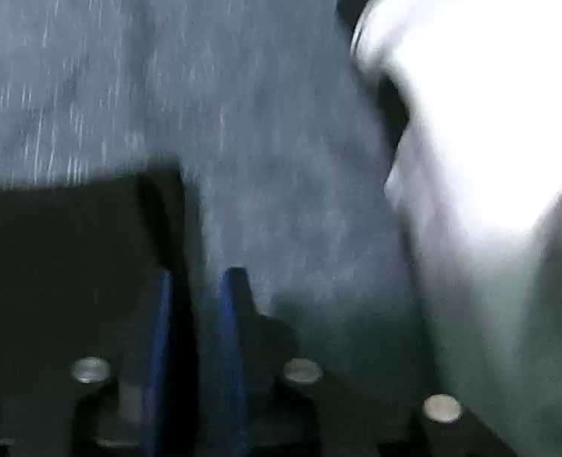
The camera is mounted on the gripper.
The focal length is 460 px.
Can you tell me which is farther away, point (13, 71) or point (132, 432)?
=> point (13, 71)
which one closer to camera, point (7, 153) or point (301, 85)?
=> point (7, 153)
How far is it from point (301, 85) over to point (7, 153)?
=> ~6 inches
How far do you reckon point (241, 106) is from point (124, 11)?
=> ~4 inches
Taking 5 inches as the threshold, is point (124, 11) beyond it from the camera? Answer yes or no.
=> yes
